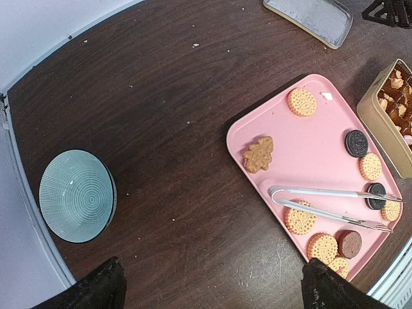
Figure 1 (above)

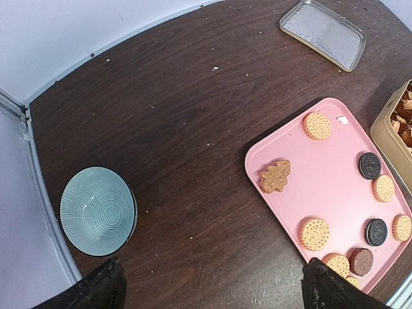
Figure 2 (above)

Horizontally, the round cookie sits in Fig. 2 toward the right.
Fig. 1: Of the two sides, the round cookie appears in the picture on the right.
